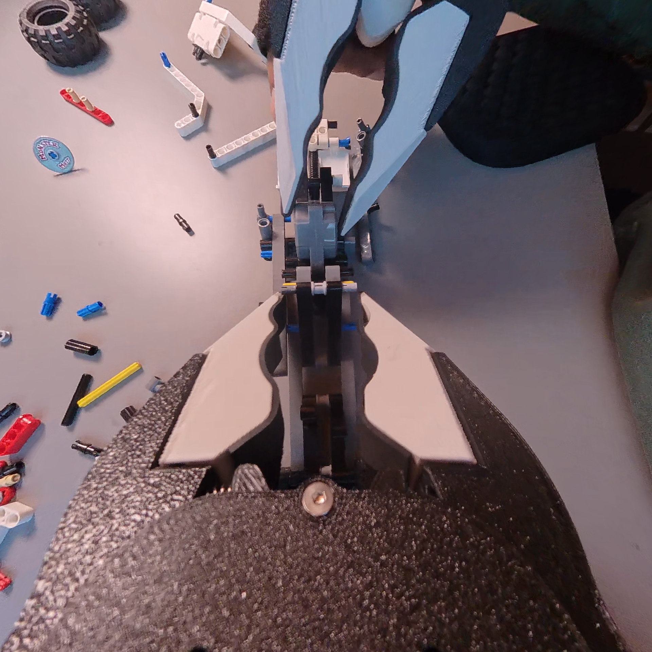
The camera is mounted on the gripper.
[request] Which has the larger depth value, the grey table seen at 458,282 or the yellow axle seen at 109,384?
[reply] grey table
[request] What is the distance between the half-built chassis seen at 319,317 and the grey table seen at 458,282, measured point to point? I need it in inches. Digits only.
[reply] 4.5
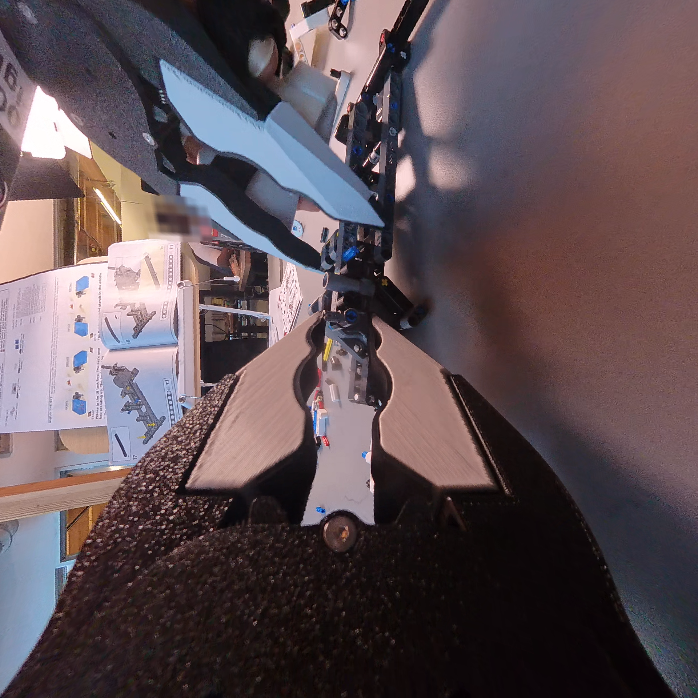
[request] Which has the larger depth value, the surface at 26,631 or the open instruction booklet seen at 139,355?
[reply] surface at 26,631
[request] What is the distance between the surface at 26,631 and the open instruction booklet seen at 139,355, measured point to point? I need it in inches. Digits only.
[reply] 177.2
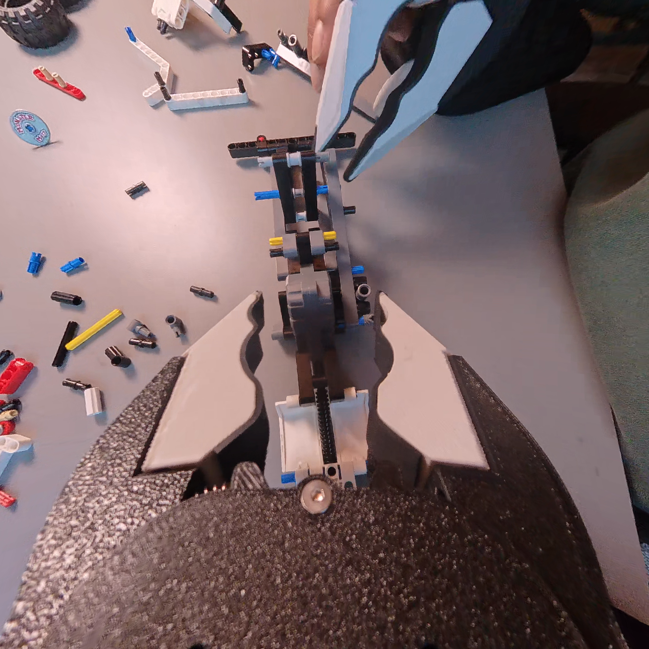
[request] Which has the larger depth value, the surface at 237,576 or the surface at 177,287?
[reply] surface at 177,287
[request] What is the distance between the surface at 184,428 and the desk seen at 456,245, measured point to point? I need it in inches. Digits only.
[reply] 8.4
